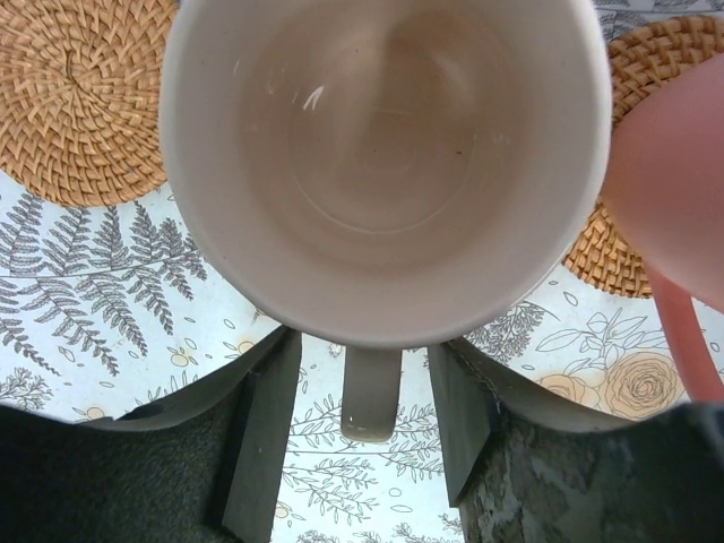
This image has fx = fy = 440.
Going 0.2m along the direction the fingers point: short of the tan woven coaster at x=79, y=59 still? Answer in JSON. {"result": false}
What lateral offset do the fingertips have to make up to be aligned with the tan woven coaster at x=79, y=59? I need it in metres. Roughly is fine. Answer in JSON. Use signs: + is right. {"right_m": -0.11}
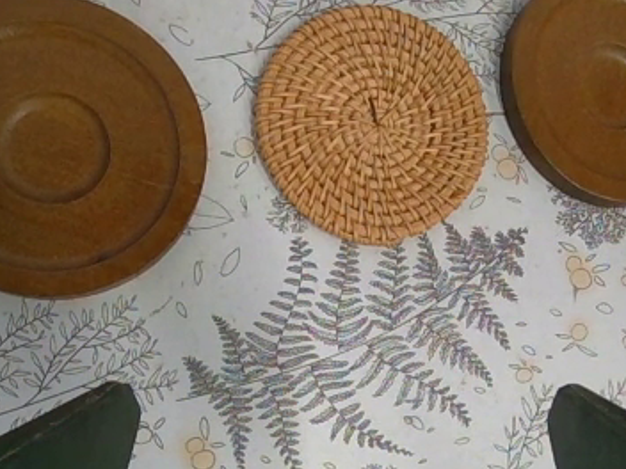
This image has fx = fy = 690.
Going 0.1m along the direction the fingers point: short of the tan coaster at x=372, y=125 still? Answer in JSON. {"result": true}
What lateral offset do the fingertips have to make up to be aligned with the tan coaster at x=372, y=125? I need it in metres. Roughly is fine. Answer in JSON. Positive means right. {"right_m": 0.01}
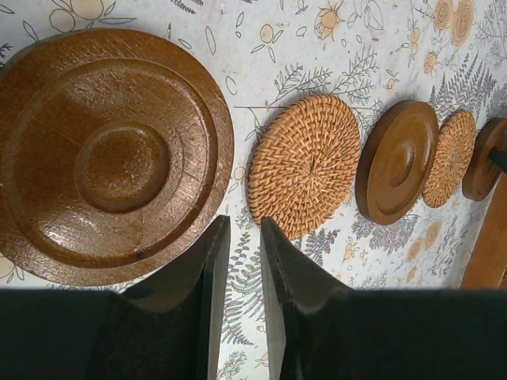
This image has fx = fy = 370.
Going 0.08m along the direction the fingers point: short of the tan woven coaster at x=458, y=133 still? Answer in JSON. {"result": true}
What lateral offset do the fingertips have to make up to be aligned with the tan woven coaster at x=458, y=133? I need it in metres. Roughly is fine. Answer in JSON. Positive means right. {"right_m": 0.22}
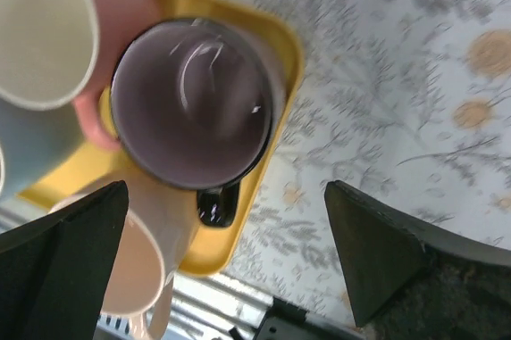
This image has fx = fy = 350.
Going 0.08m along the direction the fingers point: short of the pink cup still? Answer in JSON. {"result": true}
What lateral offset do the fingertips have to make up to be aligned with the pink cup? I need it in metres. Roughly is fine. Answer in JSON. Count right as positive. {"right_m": -0.11}
